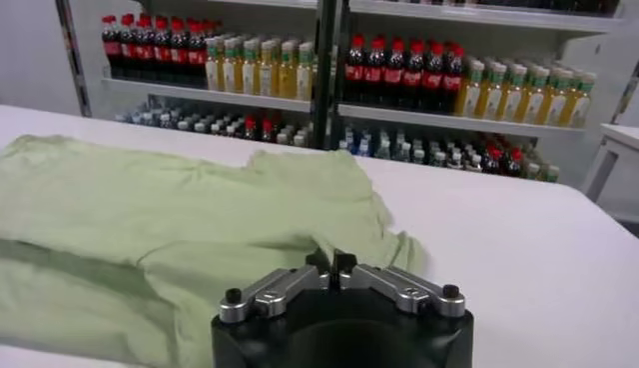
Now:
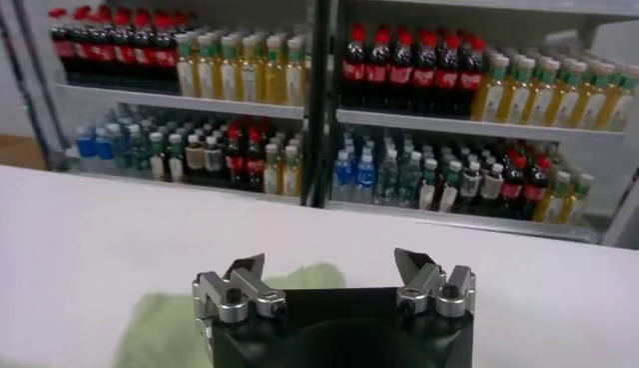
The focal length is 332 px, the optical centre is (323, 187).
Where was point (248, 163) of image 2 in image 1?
hidden
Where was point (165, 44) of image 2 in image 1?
[196, 46]
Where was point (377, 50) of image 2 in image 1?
[374, 55]
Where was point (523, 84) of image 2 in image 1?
[497, 86]
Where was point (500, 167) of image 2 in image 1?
[479, 158]
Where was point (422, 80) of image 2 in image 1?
[411, 80]
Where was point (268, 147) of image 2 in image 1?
[279, 136]
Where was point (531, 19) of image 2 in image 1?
[509, 33]
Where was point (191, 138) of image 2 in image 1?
[213, 127]
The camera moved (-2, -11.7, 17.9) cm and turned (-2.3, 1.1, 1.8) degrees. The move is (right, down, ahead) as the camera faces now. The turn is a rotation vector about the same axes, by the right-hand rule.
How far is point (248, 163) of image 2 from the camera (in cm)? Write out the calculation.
Match in image 1: hidden, so can't triangulate
Estimated depth ≈ 121.3 cm
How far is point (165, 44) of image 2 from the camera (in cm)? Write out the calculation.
Match in image 1: (196, 46)
Lens distortion: small
With the camera's turn undone = (196, 46) rotated by (2.3, -1.1, -1.8) degrees = (182, 33)
Disparity in x = 182 − 165 = 17 px
Pixels from centre = 182 − 323 = -141 px
Depth = (focal length × move right − pixels from centre × move ahead) ÷ disparity = (332 × (-2) − (-141) × 17.9) ÷ 17 = (-664 − (-2523.9)) ÷ 17 = 1859.9 ÷ 17 = 109.4 cm
